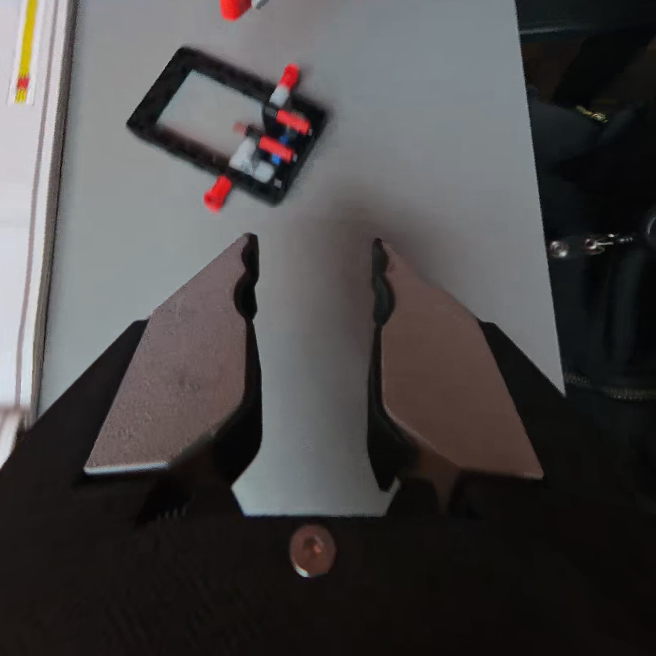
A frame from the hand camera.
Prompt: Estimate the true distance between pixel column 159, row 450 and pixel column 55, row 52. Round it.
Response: 0.23 m

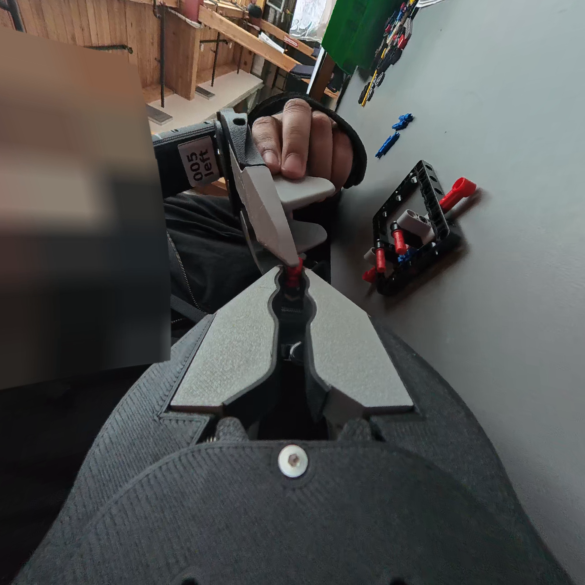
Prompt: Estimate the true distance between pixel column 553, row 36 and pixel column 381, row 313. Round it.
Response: 0.16 m

